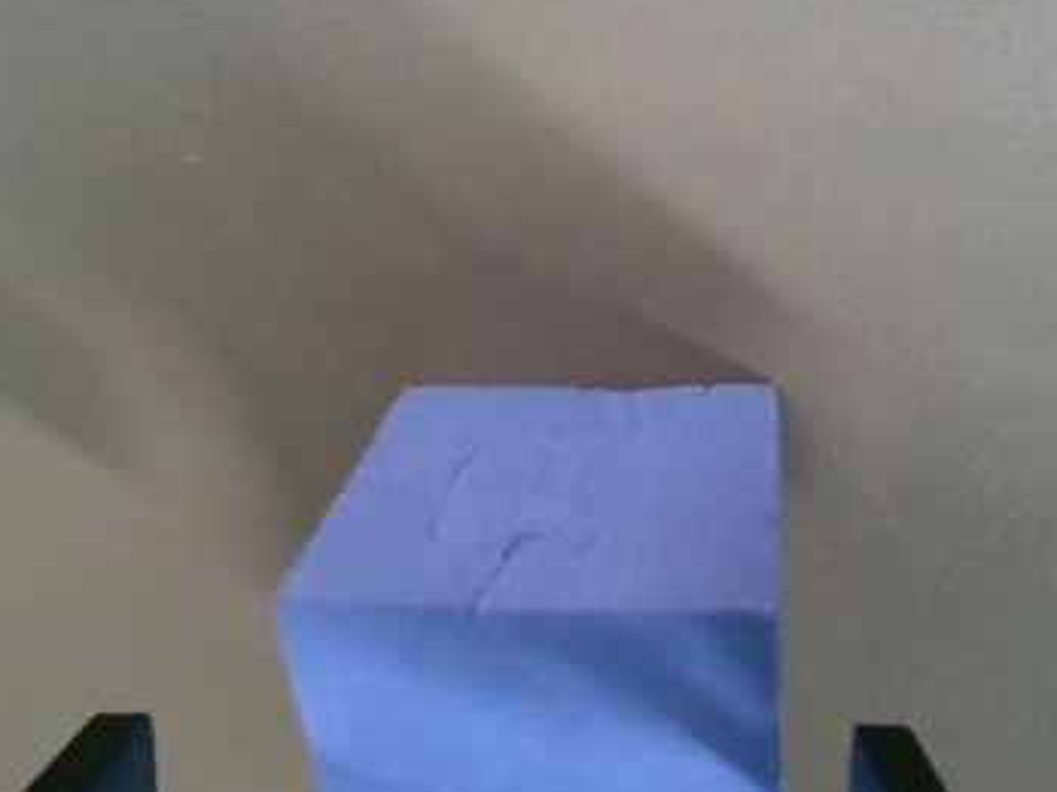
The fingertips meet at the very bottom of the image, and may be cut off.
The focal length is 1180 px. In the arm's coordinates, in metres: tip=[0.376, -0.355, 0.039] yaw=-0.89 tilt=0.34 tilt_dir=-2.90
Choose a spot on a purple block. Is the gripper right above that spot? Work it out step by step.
Purple block: pixel (531, 598)
Spot straight below the gripper: (504, 782)
Offset right in the image ≈ 0.007 m
Offset up in the image ≈ 0.039 m
Image right, in the arm's axes = (cos(yaw), sin(yaw)) = (cos(-0.89), sin(-0.89)) = (0.629, -0.777)
Image up, in the arm's axes = (-sin(yaw), cos(yaw)) = (0.777, 0.629)
Move = offset right × image right + offset up × image up = 0.007 × (0.629, -0.777) + 0.039 × (0.777, 0.629) = (0.035, 0.019) m
Target = tip + move = (0.376, -0.355) + (0.035, 0.019) = (0.411, -0.336) m
Distance to move = √(0.035² + 0.019²) = 0.040 m
Lined up (within 0.02 m)? 0.040 ≥ 0.02, so no
